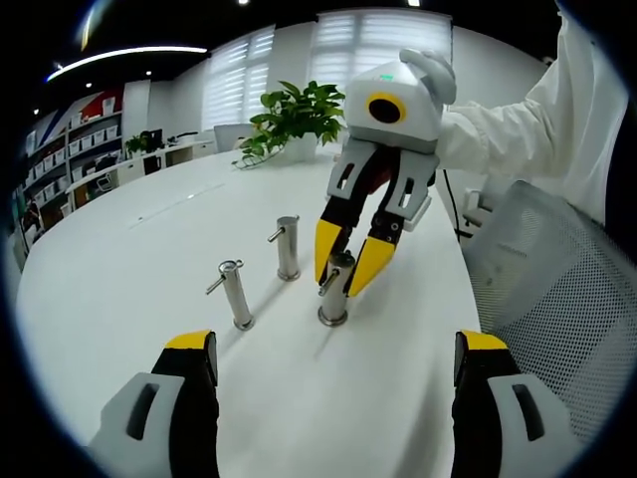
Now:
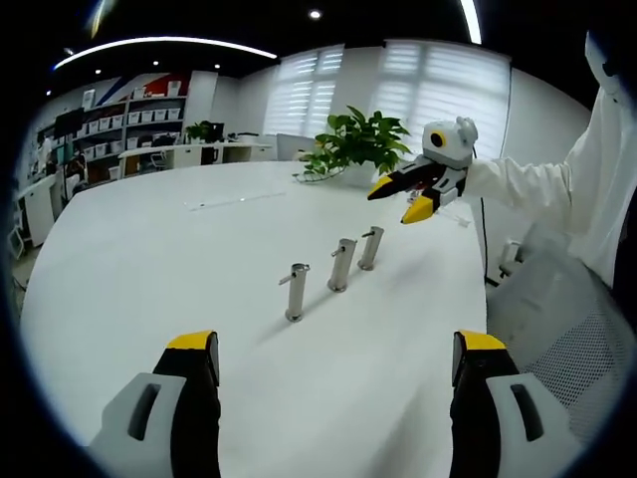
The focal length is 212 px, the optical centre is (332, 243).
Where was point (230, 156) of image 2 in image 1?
[173, 161]
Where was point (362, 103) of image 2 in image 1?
[297, 79]
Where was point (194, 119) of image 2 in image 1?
[132, 133]
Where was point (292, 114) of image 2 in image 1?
[228, 104]
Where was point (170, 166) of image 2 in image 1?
[115, 186]
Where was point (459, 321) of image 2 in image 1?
[437, 284]
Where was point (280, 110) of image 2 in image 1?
[216, 102]
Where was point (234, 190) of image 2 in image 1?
[173, 194]
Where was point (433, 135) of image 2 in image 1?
moved
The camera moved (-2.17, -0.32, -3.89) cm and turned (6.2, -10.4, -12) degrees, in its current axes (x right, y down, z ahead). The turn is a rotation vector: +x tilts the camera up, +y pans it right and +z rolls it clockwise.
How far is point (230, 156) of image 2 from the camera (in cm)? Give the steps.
Same point in image 1: (173, 161)
Lens distortion: too large to triangulate
Depth by eye ≈ 312.4 cm
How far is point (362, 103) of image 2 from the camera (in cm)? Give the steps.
Same point in image 1: (297, 79)
Lens distortion: too large to triangulate
Depth by eye ≈ 236.9 cm
